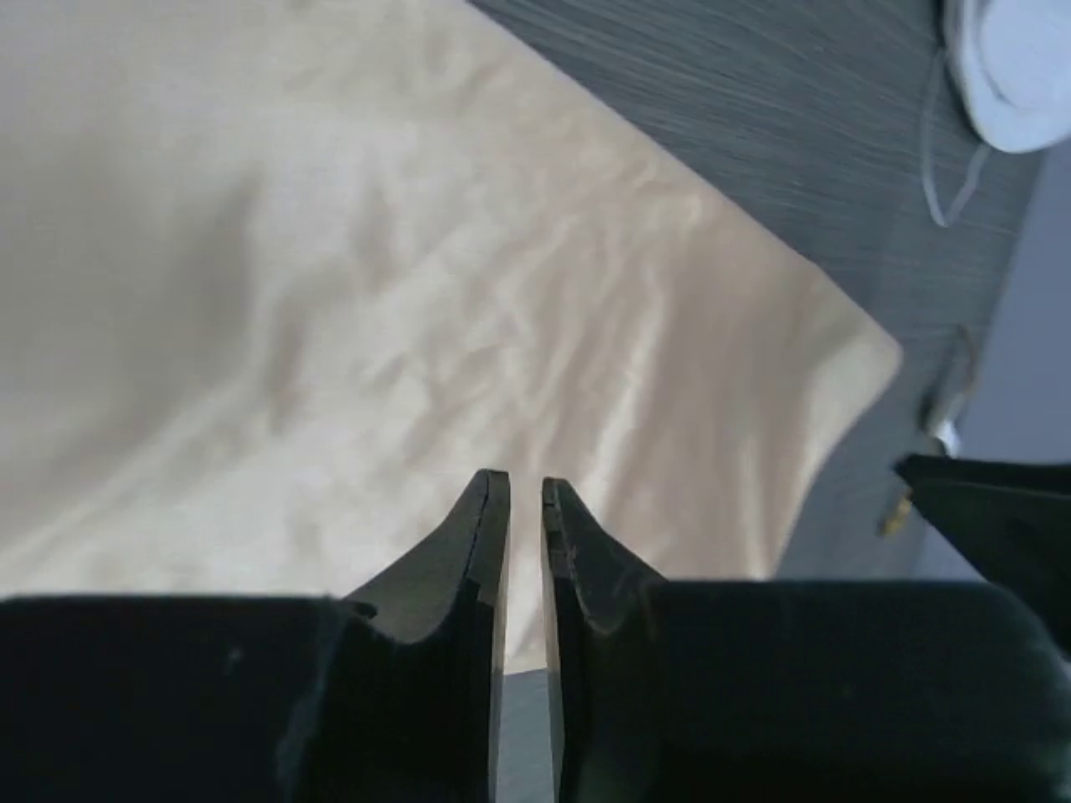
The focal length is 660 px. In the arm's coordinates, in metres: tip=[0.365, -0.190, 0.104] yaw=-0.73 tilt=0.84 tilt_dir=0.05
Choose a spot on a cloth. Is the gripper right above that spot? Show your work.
Cloth: at (340, 260)
Spot straight below the gripper: (353, 390)
Gap right in the image ≈ 0.000 m
Gap up in the image ≈ 0.043 m
Image right, in the arm's axes = (cos(yaw), sin(yaw)) = (cos(-0.73), sin(-0.73)) = (0.745, -0.667)
Image up, in the arm's axes = (-sin(yaw), cos(yaw)) = (0.667, 0.745)
Move = gap right · image right + gap up · image up = 0.000 · (0.745, -0.667) + 0.043 · (0.667, 0.745) = (0.029, 0.032) m
Goal = tip + move = (0.365, -0.190) + (0.029, 0.032) = (0.394, -0.158) m
Length of the move = √(0.029² + 0.032²) = 0.043 m
Lined up (within 0.02 m)? 0.043 ≥ 0.02, so no
